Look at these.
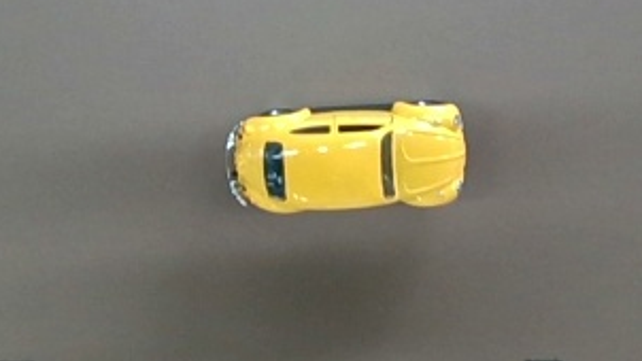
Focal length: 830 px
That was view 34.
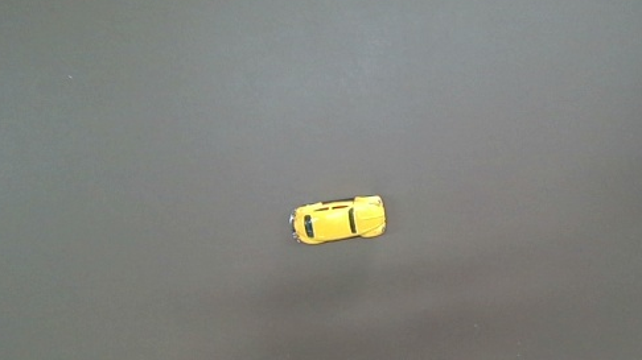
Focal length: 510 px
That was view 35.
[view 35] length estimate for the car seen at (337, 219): 10.8 cm
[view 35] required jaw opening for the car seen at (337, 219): 4.4 cm
